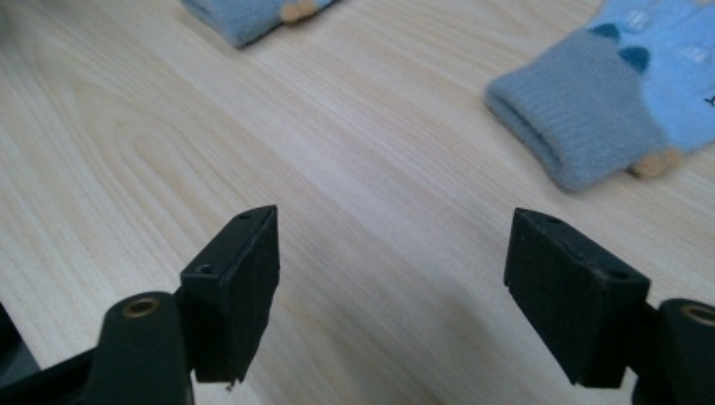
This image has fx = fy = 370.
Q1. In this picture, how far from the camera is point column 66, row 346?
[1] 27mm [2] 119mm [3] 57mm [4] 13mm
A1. 2

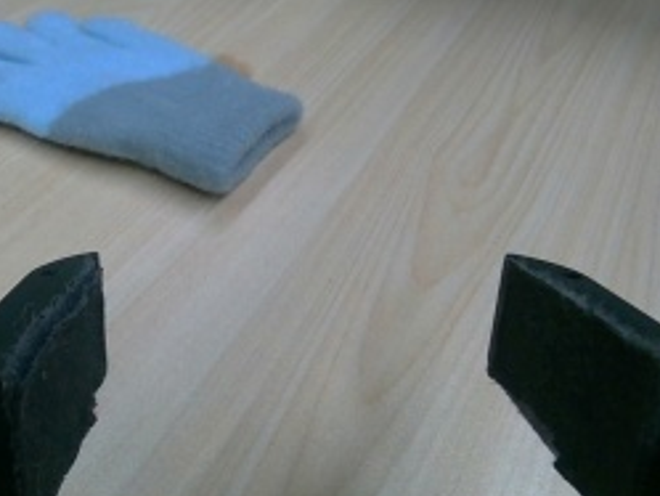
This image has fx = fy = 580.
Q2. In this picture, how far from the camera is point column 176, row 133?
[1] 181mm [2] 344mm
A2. 1

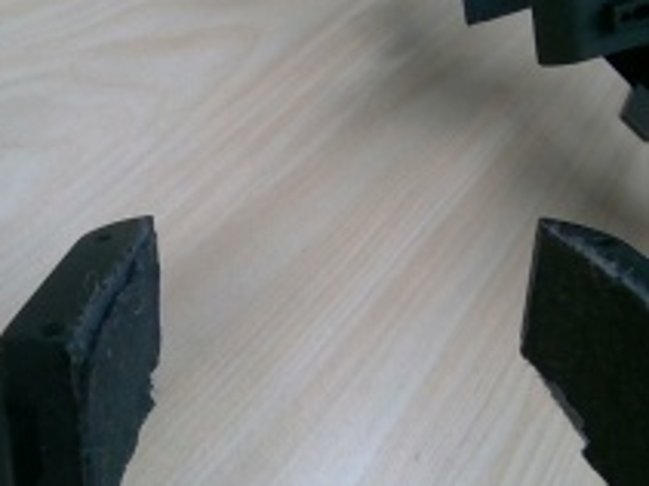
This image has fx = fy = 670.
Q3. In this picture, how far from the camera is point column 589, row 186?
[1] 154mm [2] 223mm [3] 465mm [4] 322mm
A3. 4

